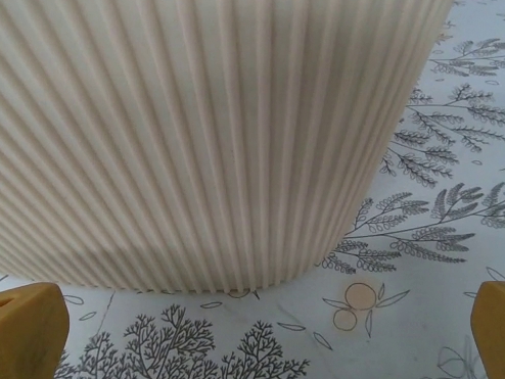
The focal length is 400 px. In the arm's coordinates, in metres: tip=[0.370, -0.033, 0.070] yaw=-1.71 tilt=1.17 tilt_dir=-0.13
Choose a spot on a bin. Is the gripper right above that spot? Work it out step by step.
Bin: at (194, 86)
Where the gripper would land: (273, 367)
Gap right in the image ≈ -0.014 m
Gap up in the image ≈ 0.024 m
Image right, in the arm's axes = (cos(yaw), sin(yaw)) = (cos(-1.71), sin(-1.71)) = (-0.139, -0.990)
Image up, in the arm's axes = (-sin(yaw), cos(yaw)) = (0.990, -0.139)
Move = gap right × image right + gap up × image up = -0.014 × (-0.139, -0.990) + 0.024 × (0.990, -0.139) = (0.026, 0.011) m
New position = tip + move = (0.370, -0.033) + (0.026, 0.011) = (0.396, -0.022) m
Distance to move = √(0.026² + 0.011²) = 0.028 m
Lined up (within 0.02 m)? 0.028 ≥ 0.02, so no
